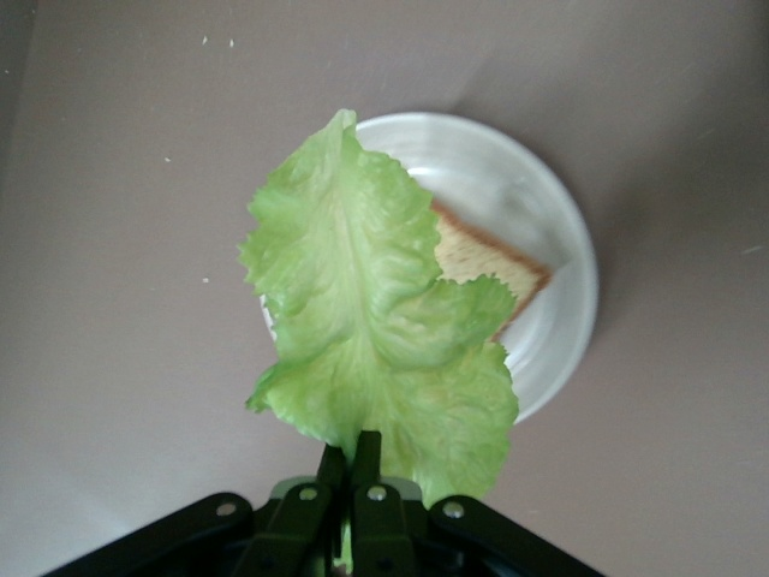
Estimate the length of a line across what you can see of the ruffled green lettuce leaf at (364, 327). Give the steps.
True size ≈ 12.4 cm
Opposite edges: (249, 205), (499, 471)
Size in the image = √((499 - 249)² + (471 - 205)²) = 365 px
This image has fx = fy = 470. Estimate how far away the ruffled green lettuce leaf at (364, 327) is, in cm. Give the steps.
Distance = focal length × true size / size in the image = 470 × 12.4 / 365 = 16.0 cm
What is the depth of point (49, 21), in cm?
31.5
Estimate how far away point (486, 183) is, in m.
0.26
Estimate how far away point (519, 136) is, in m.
0.25
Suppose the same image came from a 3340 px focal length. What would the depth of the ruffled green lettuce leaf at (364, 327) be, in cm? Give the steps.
Distance = focal length × true size / size in the image = 3340 × 12.4 / 365 = 113.5 cm
